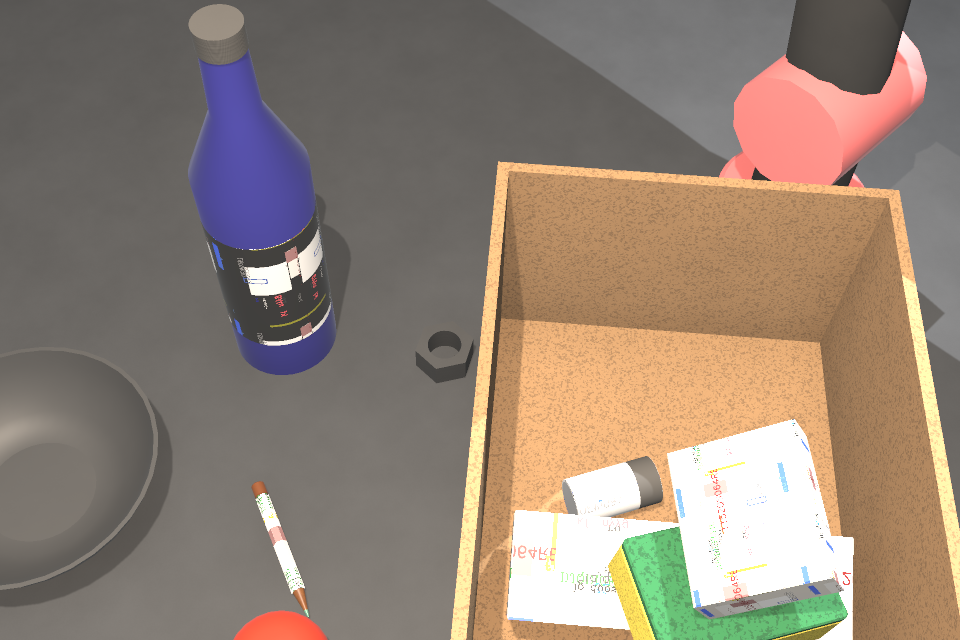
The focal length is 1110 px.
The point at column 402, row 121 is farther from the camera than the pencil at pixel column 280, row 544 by 240 mm.
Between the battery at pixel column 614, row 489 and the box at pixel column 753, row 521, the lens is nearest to the box.
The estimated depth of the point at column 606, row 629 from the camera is 721 mm.
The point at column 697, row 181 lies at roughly 721 mm from the camera.
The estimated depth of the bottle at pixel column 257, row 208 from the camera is 679 mm.
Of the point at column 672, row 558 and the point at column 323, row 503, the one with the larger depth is the point at column 323, row 503.
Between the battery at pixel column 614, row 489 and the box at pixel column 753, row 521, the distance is 158 mm.
